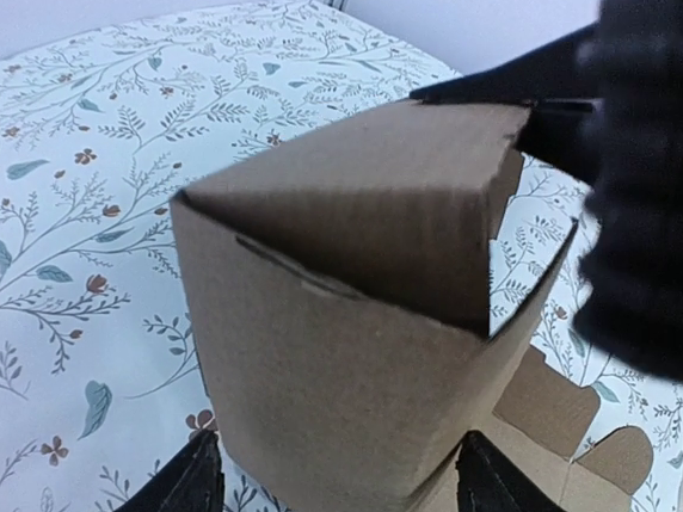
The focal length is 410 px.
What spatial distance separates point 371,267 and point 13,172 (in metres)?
0.277

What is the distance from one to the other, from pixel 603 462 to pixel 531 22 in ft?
1.817

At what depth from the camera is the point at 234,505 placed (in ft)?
0.463

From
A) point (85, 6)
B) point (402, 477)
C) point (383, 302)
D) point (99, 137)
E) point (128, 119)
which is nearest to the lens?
point (383, 302)

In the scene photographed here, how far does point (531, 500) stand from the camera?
6.2 cm

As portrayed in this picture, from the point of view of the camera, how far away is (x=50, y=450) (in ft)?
0.422

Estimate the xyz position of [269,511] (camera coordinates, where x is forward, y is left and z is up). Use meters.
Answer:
(0.144, 0.029, -0.105)

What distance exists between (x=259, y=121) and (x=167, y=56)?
0.480 feet

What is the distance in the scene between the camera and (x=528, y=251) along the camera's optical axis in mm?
301

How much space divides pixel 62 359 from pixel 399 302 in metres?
0.173

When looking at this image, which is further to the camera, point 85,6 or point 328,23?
point 328,23

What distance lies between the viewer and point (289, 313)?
7.3 cm

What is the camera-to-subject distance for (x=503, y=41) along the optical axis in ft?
1.701

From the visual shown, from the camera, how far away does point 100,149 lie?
9.65 inches

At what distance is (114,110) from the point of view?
0.276 meters

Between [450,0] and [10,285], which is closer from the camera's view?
[10,285]

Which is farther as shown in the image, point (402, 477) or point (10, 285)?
point (10, 285)

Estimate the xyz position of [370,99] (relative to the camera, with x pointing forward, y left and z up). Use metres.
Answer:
(0.390, -0.030, 0.158)

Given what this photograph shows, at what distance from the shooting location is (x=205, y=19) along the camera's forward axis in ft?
1.431

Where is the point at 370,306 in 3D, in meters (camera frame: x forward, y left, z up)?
(0.061, -0.004, -0.008)

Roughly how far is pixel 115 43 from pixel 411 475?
18.25 inches

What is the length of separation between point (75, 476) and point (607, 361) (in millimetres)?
326

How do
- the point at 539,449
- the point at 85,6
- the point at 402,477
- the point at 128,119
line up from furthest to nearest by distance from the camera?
the point at 85,6
the point at 128,119
the point at 539,449
the point at 402,477
